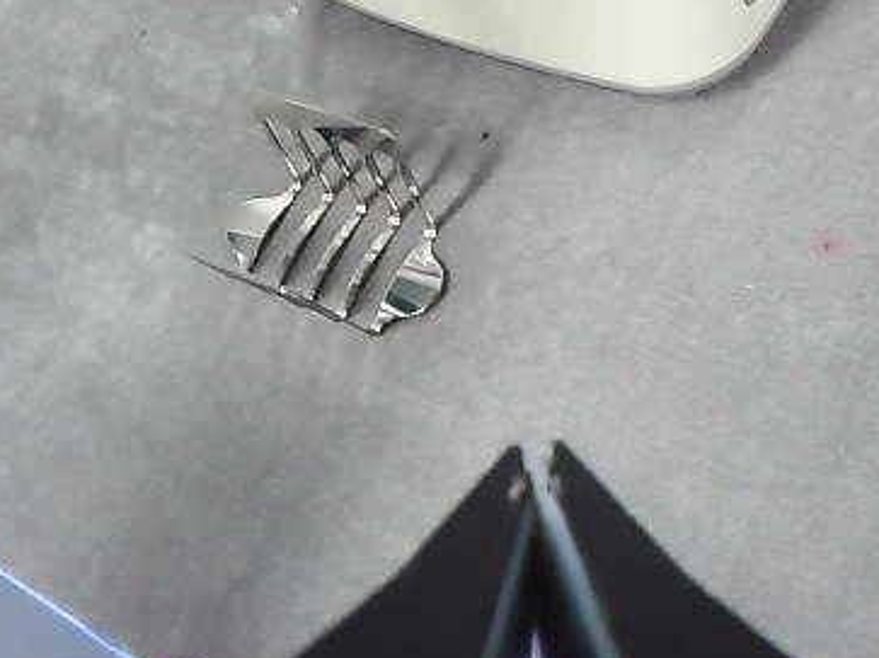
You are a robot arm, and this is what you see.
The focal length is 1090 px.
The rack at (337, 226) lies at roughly 0.494 m from the camera.
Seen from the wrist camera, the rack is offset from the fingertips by 0.091 m to the left.
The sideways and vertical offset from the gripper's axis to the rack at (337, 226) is 0.091 m to the left and 0.091 m down.
